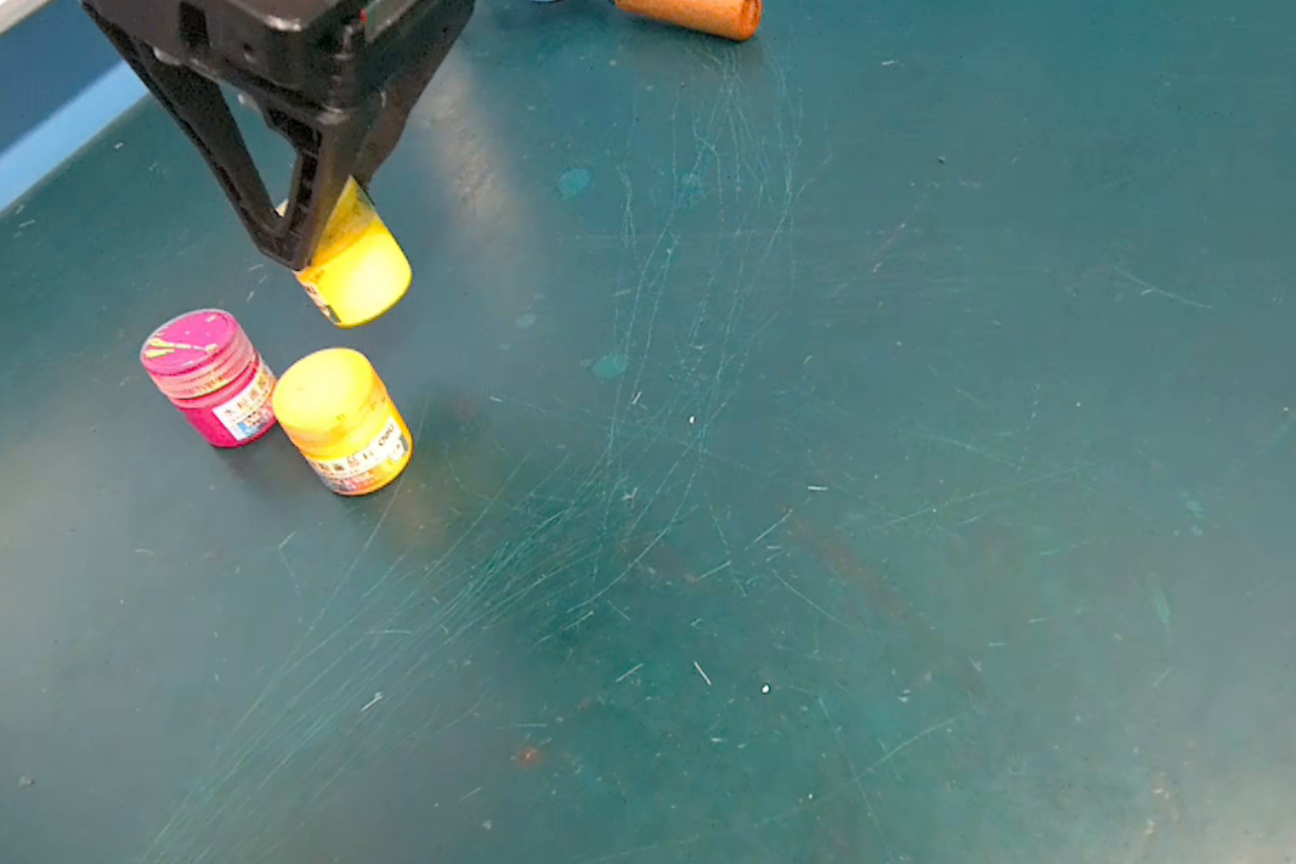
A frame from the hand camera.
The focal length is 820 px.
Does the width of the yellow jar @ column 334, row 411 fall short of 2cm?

No

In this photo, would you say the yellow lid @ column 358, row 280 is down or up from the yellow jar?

Up

